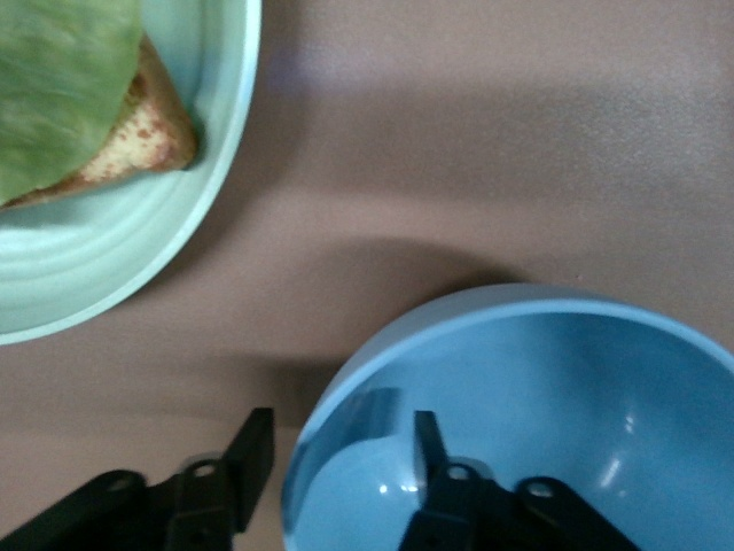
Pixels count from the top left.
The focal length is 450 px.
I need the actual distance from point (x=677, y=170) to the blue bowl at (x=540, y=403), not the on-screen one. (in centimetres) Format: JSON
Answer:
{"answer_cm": 9.1}
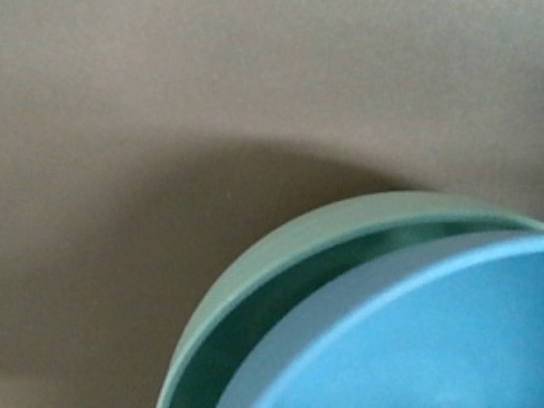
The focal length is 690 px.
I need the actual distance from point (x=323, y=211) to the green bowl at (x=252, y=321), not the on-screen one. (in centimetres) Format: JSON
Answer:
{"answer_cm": 3.6}
